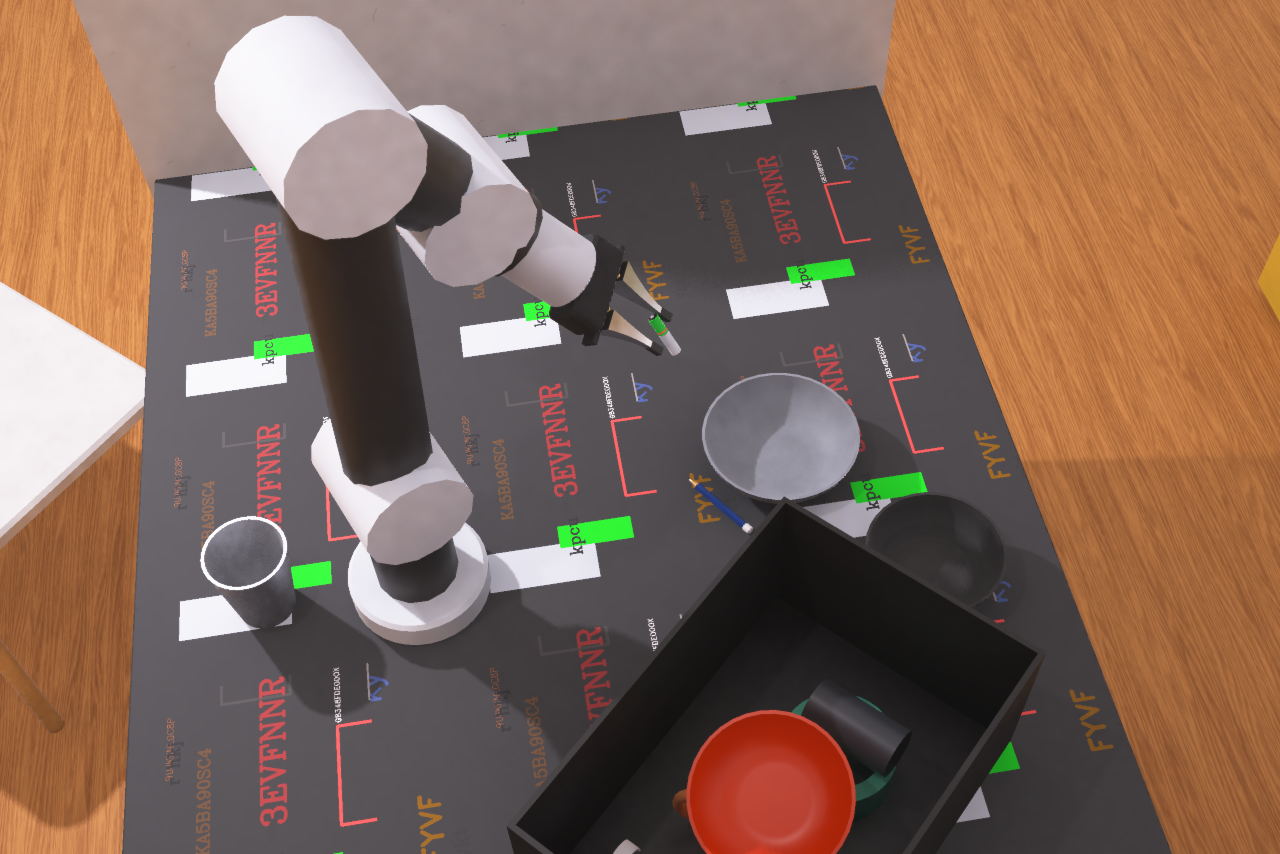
From the viewpoint of this photo, the cup at column 249, row 563 is 4.8 ft away.
From the viewpoint of this photo, the bowl at column 771, row 788 is 4.0 ft away.
From the viewpoint of this photo, the cylinder at column 858, row 727 is 4.2 ft away.
From the viewpoint of this photo, the point at column 768, row 747 is 4.1 ft away.
